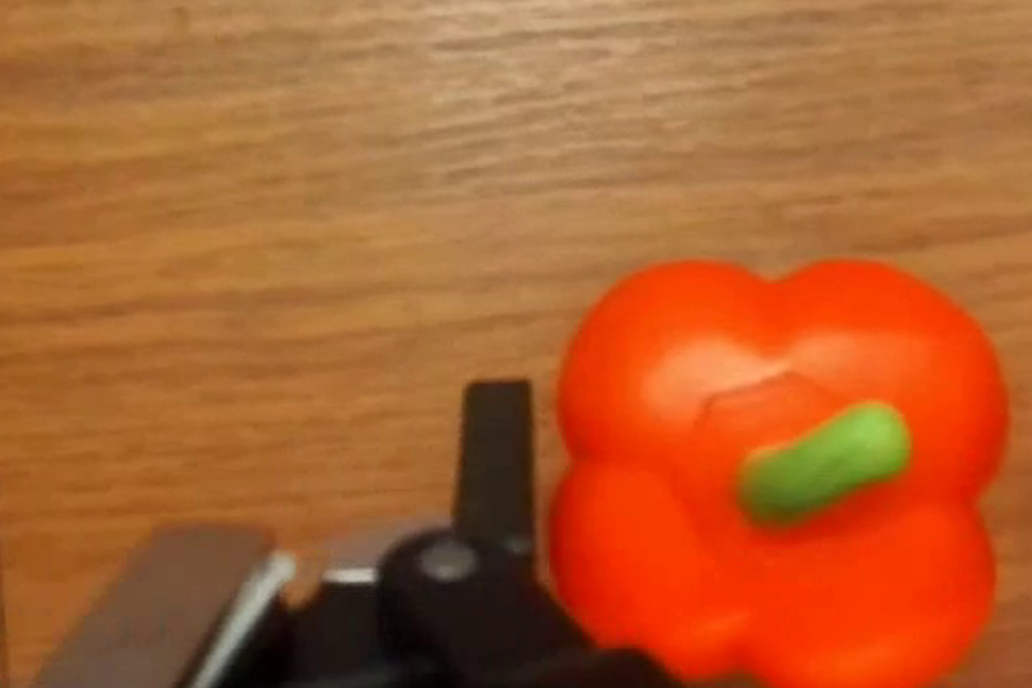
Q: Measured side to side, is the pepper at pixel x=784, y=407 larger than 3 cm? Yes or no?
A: yes
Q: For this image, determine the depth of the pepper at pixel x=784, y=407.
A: That's 15.4 cm.
